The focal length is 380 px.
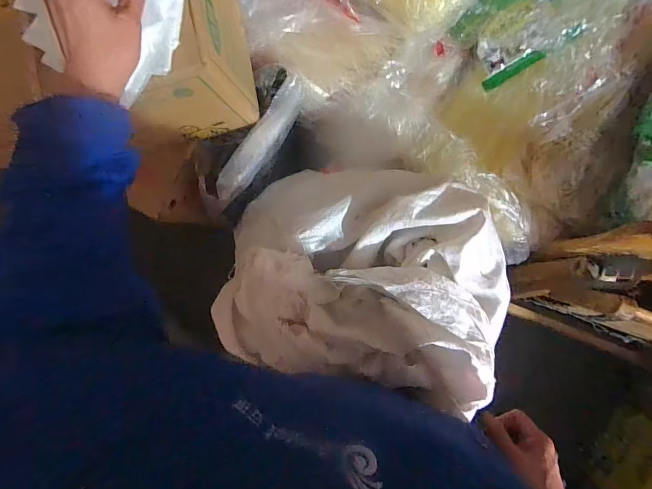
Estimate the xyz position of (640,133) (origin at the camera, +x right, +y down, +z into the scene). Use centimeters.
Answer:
(46.0, -16.2, 54.9)

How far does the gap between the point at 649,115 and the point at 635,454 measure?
91.6 cm

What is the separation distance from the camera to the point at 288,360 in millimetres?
576

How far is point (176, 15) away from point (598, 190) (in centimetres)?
64.5

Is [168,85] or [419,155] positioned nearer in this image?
[168,85]

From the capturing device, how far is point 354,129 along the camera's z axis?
727mm

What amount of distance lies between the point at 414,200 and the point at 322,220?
0.156m

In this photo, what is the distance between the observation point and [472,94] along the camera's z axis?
67.0 centimetres

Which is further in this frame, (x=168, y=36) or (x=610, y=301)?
(x=610, y=301)

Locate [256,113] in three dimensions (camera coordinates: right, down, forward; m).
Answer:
(-0.117, -0.220, 0.629)

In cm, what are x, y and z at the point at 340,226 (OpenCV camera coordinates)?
(2.4, -3.1, 63.4)

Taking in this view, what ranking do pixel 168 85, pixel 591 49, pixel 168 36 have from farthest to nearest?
pixel 591 49 → pixel 168 85 → pixel 168 36

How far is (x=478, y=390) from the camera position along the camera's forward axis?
1.733 ft

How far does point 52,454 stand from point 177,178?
48.8cm

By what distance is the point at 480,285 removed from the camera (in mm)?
567

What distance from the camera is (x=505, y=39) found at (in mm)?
625

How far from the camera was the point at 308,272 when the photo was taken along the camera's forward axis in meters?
0.630

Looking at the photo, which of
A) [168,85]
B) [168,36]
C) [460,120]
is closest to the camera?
[168,36]

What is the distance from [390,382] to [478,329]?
155mm

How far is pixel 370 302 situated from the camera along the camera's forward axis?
0.651 metres

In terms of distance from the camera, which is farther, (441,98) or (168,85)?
(441,98)

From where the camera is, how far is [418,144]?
687 millimetres

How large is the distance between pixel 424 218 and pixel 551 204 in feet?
0.757
